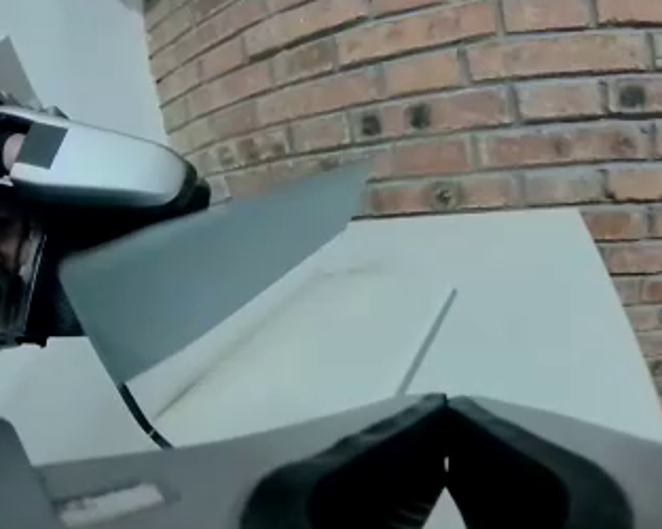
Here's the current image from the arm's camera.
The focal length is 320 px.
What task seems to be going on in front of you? Something thin and flat, like a sheet or panel, seems to be being lifted or turned above a white surface, though the exact goal isn't clear.
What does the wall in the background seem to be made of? It seems to be made of reddish-brown bricks with mortar between them.
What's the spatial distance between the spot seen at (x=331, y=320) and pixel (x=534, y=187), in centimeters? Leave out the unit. 32.2
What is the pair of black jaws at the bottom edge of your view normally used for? They are normally used for gripping and holding objects.
